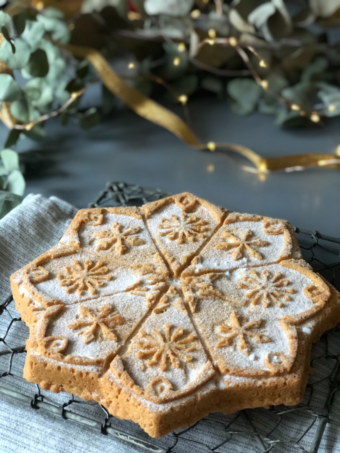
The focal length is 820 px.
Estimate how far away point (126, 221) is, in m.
0.673
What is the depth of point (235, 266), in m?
0.634
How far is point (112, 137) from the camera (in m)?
0.899
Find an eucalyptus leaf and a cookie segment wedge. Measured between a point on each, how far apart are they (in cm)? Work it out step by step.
Eucalyptus leaf: at (243, 95), depth ≈ 92.0 cm
Cookie segment wedge: at (245, 244), depth ≈ 64.9 cm
Offset across the image ≈ 16.2 cm
Depth offset = 92.0 - 64.9 = 27.1 cm
Distance = √(offset across the image² + depth offset²) = √(16.2² + 27.1²) = 31.6 cm
